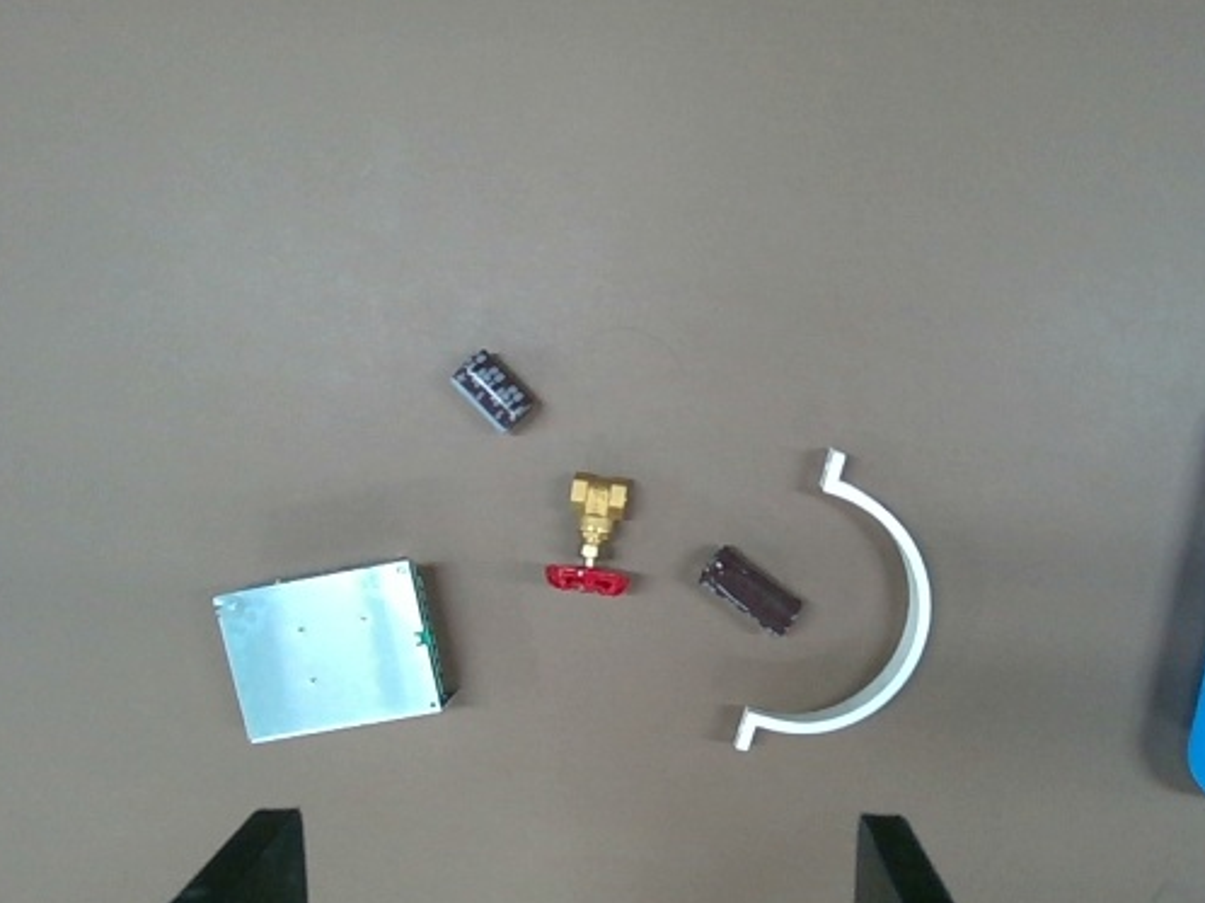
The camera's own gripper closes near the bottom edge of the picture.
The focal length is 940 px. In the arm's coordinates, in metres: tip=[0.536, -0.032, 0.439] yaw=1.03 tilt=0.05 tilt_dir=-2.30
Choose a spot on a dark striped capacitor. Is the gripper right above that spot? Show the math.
Dark striped capacitor: pixel (482, 378)
Spot straight below the gripper: (658, 553)
Offset right in the image ~ -0.106 m
Offset up in the image ~ 0.112 m
Image right, in the arm's axes = (cos(yaw), sin(yaw)) = (cos(1.03), sin(1.03)) = (0.515, 0.857)
Image up, in the arm's axes = (-sin(yaw), cos(yaw)) = (-0.857, 0.515)
Move = offset right * image right + offset up * image up = -0.106 * (0.515, 0.857) + 0.112 * (-0.857, 0.515) = (-0.151, -0.033) m
Target = tip + move = (0.536, -0.032) + (-0.151, -0.033) = (0.385, -0.065) m
Length of the move = sqrt((-0.151)**2 + (-0.033)**2) = 0.155 m
Lined up (within 0.02 m)? 0.155 >= 0.02, so no
